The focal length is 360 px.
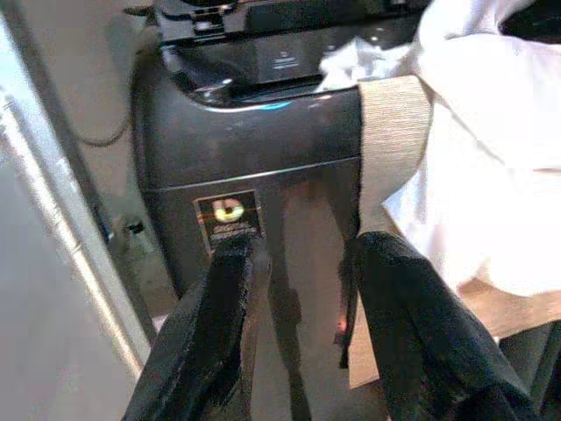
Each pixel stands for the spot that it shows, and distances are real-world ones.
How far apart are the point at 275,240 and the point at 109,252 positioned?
0.409 ft

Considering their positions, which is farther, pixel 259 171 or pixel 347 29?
pixel 347 29

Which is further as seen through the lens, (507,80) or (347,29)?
(347,29)

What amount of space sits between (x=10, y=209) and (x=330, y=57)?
22.45 inches

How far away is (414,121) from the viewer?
265mm

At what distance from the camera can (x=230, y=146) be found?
0.254 m

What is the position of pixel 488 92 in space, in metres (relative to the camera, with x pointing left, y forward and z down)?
(-0.152, 0.261, -0.089)

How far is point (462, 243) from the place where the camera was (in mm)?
288

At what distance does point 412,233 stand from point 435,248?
0.022 meters

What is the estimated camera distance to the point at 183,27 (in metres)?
0.529

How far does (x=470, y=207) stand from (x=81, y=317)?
11.60 inches

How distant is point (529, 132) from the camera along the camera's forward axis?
0.264 metres

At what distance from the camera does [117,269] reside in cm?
26.4

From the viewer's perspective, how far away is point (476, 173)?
10.71 inches

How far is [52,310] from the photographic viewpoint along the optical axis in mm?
207

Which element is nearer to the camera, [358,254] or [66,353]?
[358,254]

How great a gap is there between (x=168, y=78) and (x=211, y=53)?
1.174 ft

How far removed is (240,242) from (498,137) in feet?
0.831

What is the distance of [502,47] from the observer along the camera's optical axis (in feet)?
0.842

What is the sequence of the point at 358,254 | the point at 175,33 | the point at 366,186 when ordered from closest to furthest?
the point at 358,254
the point at 366,186
the point at 175,33

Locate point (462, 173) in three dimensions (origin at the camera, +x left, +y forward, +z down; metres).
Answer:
(-0.138, 0.273, -0.030)

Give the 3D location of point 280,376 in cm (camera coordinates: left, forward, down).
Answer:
(0.4, 37.4, 17.3)

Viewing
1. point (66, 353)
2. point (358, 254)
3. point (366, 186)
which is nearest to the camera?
point (358, 254)
